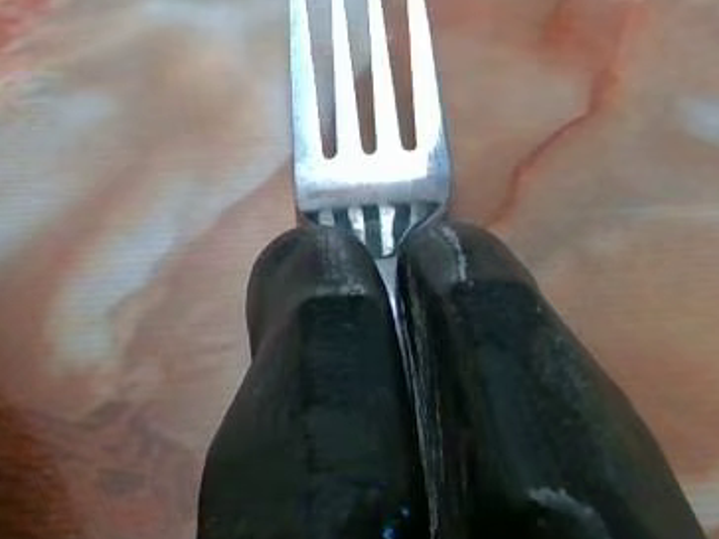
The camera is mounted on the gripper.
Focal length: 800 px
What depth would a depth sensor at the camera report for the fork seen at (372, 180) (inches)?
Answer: 5.0
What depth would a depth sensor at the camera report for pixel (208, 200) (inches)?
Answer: 4.8
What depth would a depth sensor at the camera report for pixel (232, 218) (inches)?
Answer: 4.7
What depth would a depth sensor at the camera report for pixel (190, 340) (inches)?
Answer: 4.2
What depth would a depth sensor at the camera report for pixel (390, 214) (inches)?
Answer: 4.9
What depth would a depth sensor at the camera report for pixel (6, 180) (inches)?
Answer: 4.9
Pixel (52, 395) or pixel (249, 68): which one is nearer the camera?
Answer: pixel (52, 395)
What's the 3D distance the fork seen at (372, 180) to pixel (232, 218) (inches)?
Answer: 0.9
